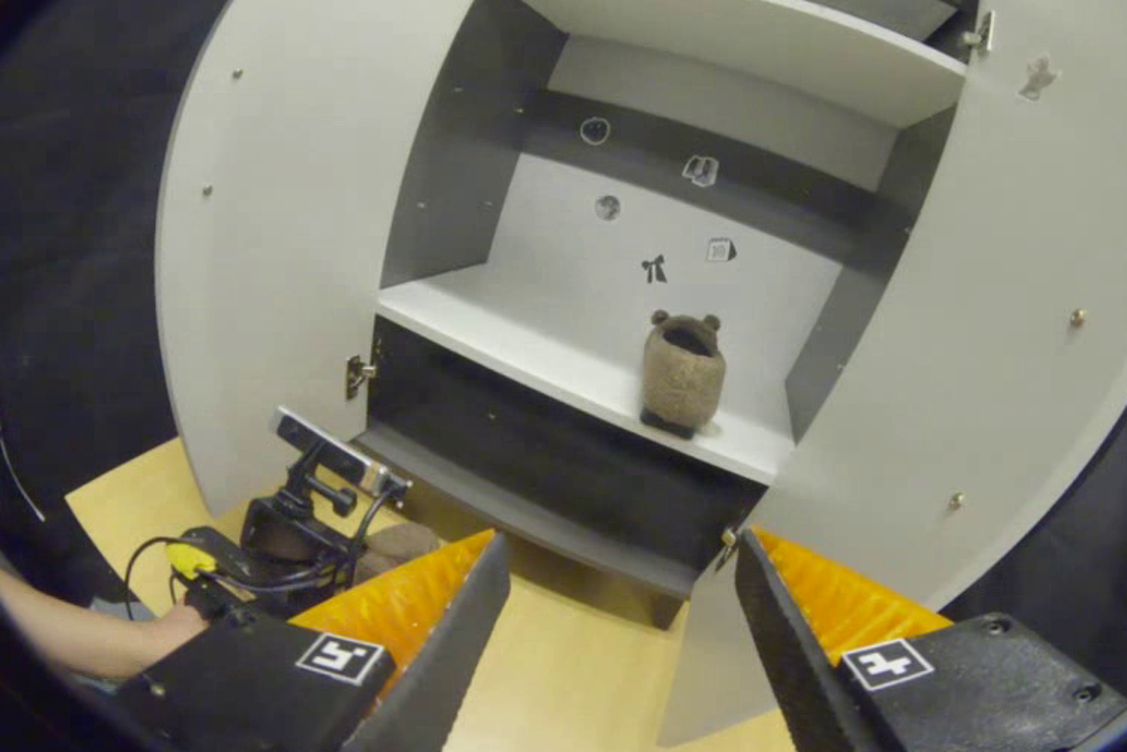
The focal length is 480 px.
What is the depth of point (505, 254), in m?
0.738
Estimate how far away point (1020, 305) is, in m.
0.162
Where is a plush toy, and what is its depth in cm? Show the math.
Pixel: (683, 364)
Edges: (643, 370), (724, 378)
Span in the image = √((724 − 643)² + (378 − 370)²) = 81 px
True span ≈ 7.1 cm
Distance = focal length × true span / span in the image = 480 × 7.1 / 81 = 42.1 cm
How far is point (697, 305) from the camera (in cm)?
68.4
